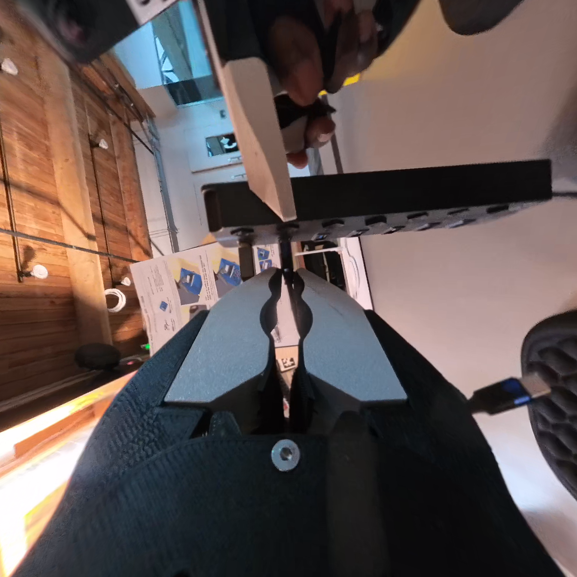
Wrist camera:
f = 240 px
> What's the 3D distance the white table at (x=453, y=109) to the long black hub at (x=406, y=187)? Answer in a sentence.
A straight line from the white table at (x=453, y=109) to the long black hub at (x=406, y=187) would be 168 millimetres long.
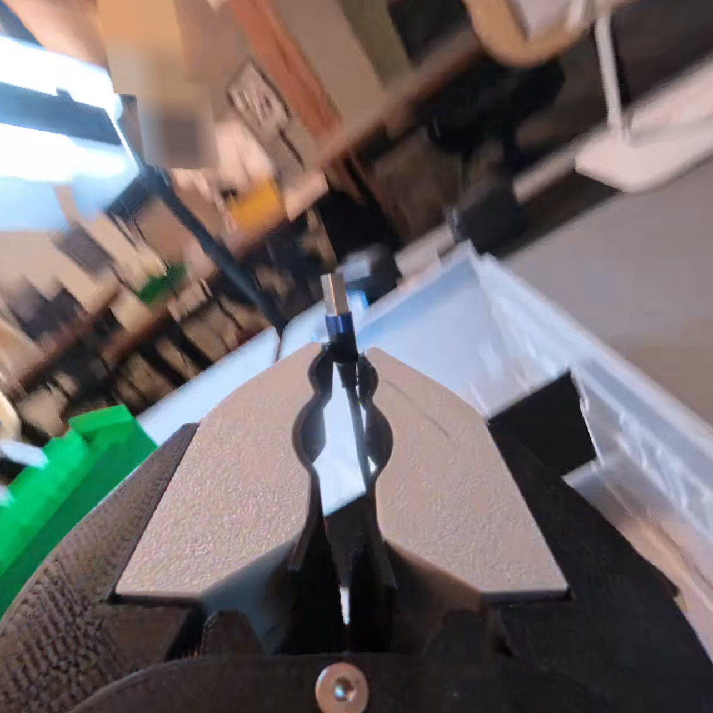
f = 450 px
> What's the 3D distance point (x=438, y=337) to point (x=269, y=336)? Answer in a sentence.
A straight line from point (x=438, y=337) to point (x=269, y=336) would be 442 millimetres long.
